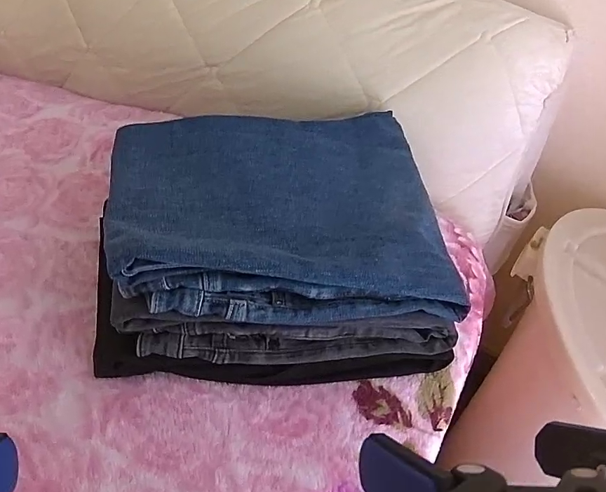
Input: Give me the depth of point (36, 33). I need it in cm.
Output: 74 cm
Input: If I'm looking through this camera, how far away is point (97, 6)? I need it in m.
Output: 0.69 m
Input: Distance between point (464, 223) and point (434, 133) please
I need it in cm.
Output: 13 cm
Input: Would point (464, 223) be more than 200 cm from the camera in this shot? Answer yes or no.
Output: No
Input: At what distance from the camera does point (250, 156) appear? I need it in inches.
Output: 21 in
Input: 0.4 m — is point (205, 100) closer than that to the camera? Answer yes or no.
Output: No
